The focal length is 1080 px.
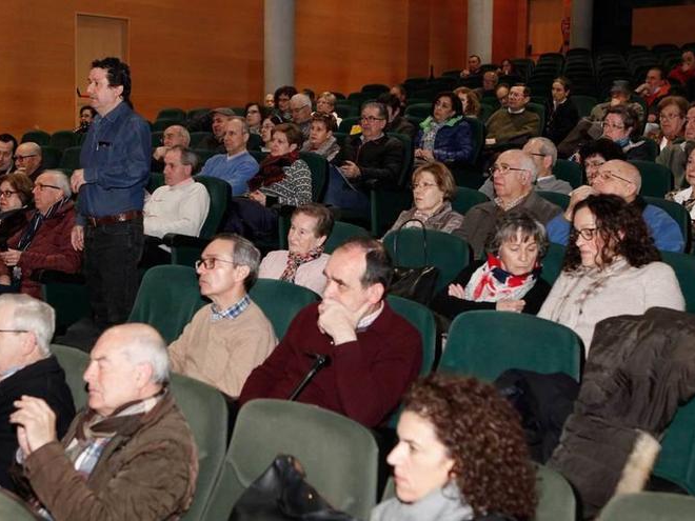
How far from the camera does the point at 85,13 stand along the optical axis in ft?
39.0

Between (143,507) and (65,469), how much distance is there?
206 mm

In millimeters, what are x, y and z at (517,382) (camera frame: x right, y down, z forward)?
(422, 303, 2703)

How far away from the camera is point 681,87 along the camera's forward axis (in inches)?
399

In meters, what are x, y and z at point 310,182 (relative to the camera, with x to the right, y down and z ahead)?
(-0.21, -0.44, 6.15)

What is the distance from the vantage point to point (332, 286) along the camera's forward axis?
3.07m

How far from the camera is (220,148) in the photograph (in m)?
7.83

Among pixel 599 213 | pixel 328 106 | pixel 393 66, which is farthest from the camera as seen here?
pixel 393 66

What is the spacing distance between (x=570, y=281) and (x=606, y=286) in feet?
0.58

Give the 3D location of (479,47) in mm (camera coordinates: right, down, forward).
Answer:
(1807, -2912, 14879)

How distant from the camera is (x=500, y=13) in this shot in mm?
19031

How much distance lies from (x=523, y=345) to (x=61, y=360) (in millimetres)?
1302

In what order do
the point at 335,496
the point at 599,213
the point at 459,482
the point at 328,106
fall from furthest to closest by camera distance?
the point at 328,106, the point at 599,213, the point at 335,496, the point at 459,482

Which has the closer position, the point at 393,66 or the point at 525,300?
the point at 525,300

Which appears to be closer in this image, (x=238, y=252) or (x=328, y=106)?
(x=238, y=252)

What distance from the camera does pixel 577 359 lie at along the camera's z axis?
2.93 meters

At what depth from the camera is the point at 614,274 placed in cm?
340

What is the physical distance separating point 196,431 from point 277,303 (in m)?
1.09

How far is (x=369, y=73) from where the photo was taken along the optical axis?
16304 millimetres

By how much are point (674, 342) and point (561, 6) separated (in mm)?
17057

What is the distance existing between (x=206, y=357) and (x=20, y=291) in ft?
6.57

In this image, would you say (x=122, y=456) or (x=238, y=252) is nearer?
(x=122, y=456)

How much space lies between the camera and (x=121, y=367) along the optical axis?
2467 millimetres
